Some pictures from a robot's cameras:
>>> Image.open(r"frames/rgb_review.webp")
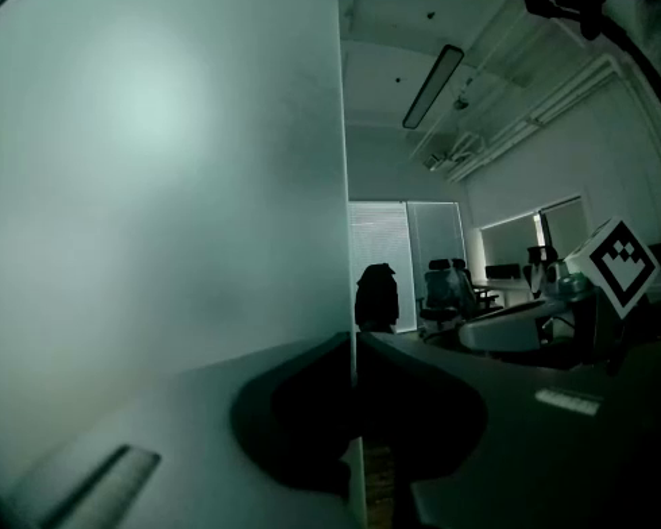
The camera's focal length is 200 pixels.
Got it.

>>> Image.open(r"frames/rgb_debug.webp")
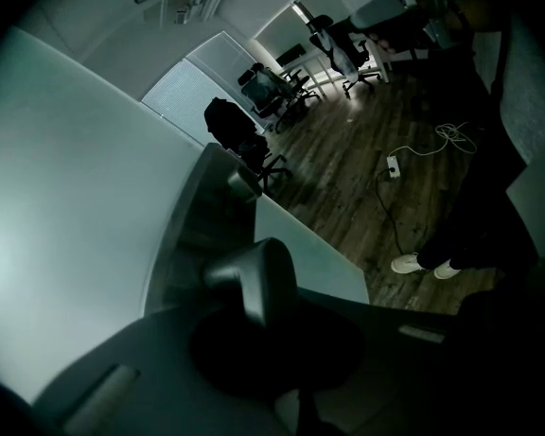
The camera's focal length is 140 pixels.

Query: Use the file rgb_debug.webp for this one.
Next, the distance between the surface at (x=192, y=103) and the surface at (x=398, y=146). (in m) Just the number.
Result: 3.19
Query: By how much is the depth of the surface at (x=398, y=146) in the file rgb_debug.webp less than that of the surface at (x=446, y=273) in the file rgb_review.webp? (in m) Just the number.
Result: 1.95
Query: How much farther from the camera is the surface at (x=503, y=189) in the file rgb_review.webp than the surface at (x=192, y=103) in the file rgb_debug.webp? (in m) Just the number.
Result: 0.59
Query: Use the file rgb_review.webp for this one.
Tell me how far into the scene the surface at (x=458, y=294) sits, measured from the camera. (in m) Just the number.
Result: 2.62
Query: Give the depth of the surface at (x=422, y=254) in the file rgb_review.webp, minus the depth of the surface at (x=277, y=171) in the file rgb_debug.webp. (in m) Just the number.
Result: 1.67
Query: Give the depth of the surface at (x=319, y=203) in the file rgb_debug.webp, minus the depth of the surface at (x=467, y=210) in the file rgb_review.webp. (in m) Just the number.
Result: -2.20
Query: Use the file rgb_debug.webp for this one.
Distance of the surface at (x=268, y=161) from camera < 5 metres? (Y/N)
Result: Y
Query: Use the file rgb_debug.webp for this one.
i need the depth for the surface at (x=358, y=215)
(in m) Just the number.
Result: 0.98
